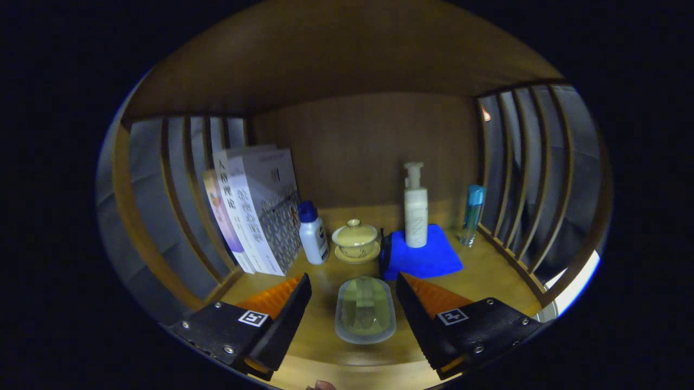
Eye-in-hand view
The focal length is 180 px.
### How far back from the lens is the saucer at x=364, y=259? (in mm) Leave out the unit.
304

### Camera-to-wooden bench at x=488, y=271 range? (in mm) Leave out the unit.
217

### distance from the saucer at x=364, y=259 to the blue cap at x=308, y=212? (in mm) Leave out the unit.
139

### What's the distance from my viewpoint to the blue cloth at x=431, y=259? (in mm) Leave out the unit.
271

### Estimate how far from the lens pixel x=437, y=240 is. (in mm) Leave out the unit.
323

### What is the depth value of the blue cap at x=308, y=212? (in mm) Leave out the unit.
287

